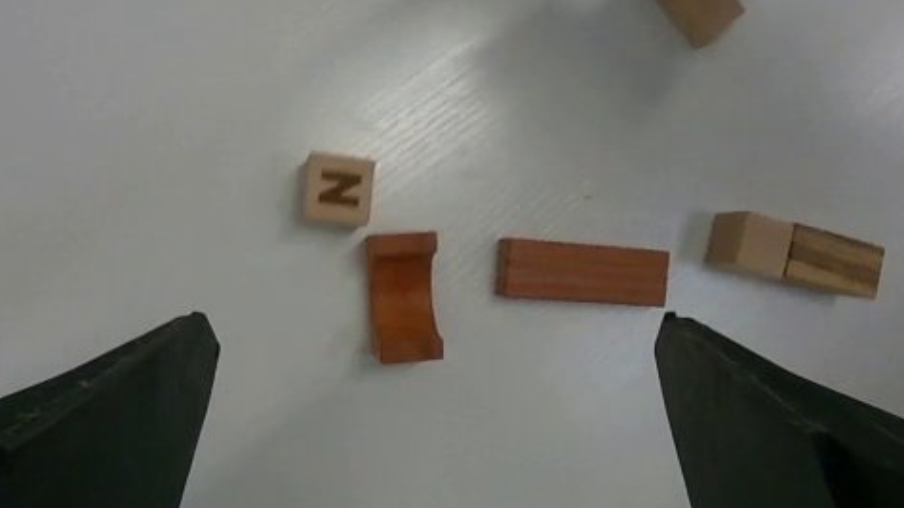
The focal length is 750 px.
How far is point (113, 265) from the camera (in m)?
0.339
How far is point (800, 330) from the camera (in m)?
0.425
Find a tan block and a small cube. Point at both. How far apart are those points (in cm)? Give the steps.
Tan block: pixel (748, 242), depth ≈ 38.7 cm
Small cube: pixel (337, 198), depth ≈ 33.5 cm
Difference in the image plane ≈ 20.6 cm
Depth difference = 38.7 − 33.5 = 5.2 cm
Distance = √(difference in the image plane² + depth difference²) = √(20.6² + 5.2²) = 21.2 cm
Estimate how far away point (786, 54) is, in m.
0.425
